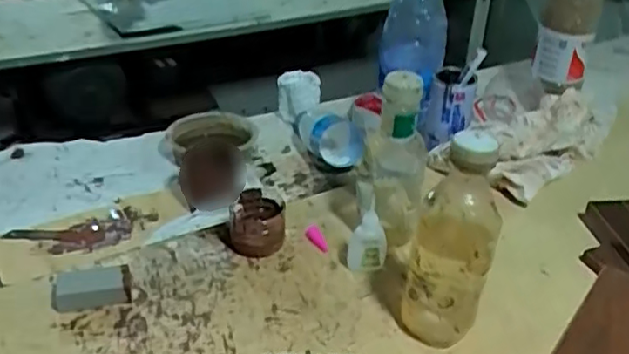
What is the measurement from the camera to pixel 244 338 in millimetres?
617

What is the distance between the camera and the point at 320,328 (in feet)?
2.063

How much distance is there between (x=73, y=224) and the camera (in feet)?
2.481

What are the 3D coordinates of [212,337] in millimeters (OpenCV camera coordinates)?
(-98, 155, 615)

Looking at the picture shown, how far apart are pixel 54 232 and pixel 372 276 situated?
1.226ft

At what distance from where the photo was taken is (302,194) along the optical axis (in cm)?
85.1

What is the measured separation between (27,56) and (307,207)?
2.032 feet

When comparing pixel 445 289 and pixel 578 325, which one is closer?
pixel 578 325

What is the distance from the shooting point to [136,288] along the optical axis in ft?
2.176

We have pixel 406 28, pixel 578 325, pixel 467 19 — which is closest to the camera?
pixel 578 325

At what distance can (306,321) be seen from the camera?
635 millimetres

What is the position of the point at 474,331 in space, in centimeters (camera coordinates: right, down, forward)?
(16.2, 15.7, 64.9)

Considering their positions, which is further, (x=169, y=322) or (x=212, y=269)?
(x=212, y=269)

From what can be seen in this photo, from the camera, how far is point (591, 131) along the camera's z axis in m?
0.982

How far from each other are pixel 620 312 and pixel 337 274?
373 millimetres

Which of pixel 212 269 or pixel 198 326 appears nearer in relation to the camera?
pixel 198 326

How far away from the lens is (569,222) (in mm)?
813

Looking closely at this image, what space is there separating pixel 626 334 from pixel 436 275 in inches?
9.23

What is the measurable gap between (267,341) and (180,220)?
0.206m

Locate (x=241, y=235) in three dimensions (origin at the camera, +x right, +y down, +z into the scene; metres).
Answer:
(-0.080, 0.064, 0.700)

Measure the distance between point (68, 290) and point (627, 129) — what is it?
34.75 inches

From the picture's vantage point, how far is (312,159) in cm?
92.3

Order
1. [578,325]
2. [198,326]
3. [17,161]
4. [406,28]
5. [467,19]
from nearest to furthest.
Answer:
[578,325]
[198,326]
[17,161]
[406,28]
[467,19]
